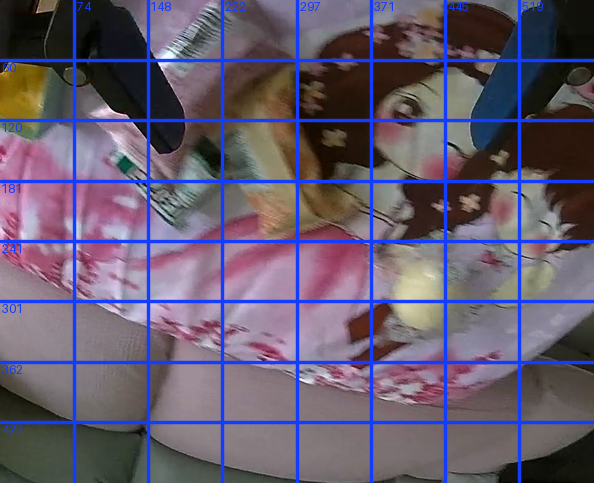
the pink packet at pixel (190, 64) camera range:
14.4 cm
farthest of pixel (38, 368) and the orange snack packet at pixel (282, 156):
Pixel (38, 368)
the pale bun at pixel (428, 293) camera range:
23.3 cm
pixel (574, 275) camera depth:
26.0 cm
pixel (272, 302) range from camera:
29.9 cm
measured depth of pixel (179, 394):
51.0 cm
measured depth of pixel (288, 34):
16.9 cm
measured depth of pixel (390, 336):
26.8 cm
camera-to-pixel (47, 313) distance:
35.0 cm
